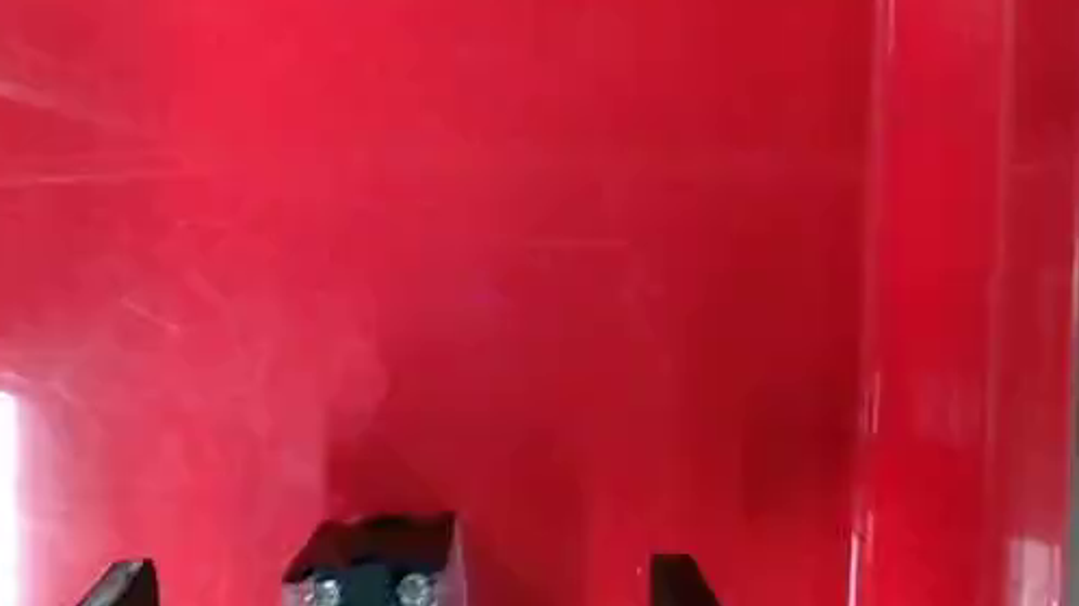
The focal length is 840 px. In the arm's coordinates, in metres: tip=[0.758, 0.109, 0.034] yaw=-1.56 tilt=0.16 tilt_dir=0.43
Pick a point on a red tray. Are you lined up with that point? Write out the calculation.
Red tray: at (557, 148)
Where the gripper would land: (411, 565)
Gap right in the picture ≈ 0.029 m
Gap up in the picture ≈ 0.081 m
Picture right, in the arm's axes = (cos(yaw), sin(yaw)) = (cos(-1.56), sin(-1.56)) = (0.011, -1.000)
Picture up, in the arm's axes = (-sin(yaw), cos(yaw)) = (1.000, 0.011)
Move = gap right × picture right + gap up × picture up = 0.029 × (0.011, -1.000) + 0.081 × (1.000, 0.011) = (0.081, -0.028) m
New position = tip + move = (0.758, 0.109) + (0.081, -0.028) = (0.839, 0.081) m
Distance to move = √(0.081² + (-0.028)²) = 0.086 m
Lined up (within 0.02 m)? 0.086 ≥ 0.02, so no
